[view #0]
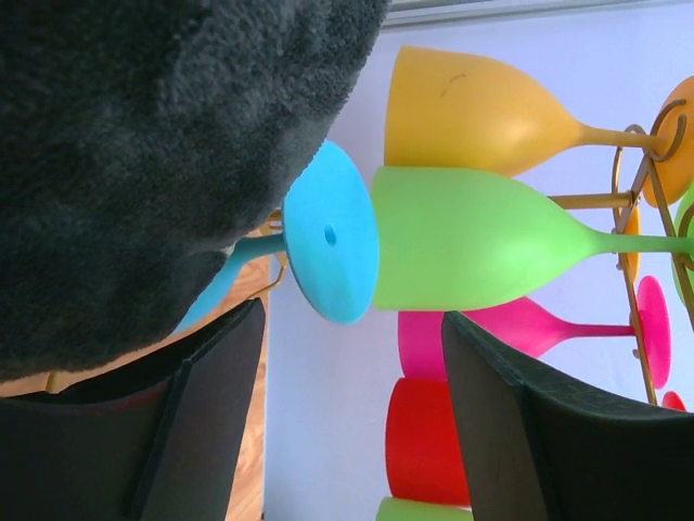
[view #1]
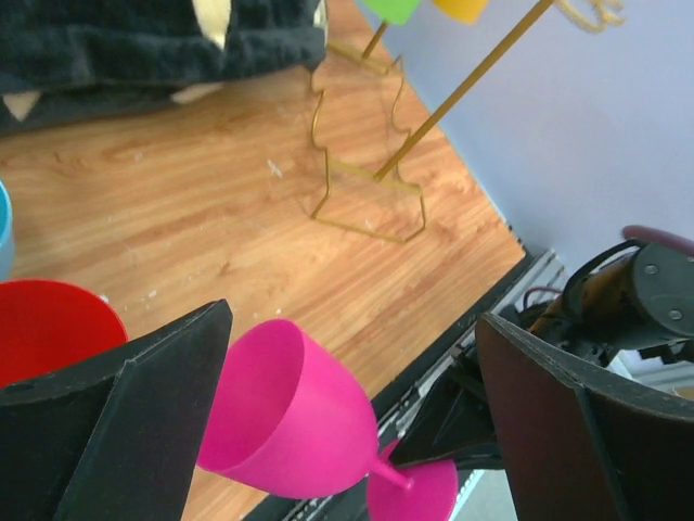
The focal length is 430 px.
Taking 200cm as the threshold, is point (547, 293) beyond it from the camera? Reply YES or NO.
NO
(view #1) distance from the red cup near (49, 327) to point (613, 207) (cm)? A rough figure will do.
I get 79cm.
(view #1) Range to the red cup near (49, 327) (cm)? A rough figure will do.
It's roughly 24cm from the lens.
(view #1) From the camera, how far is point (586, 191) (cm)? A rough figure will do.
73cm.
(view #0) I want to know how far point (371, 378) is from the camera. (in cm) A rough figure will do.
Around 55cm.
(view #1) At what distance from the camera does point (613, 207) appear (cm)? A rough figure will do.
That's 71cm.
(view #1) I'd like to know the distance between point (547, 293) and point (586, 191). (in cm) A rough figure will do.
It's about 19cm.
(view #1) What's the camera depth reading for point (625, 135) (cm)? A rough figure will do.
66cm or so.
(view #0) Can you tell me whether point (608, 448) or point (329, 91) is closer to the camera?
Should be point (608, 448).
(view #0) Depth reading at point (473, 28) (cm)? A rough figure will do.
About 54cm.
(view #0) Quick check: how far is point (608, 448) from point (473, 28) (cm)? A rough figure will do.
The distance is about 60cm.
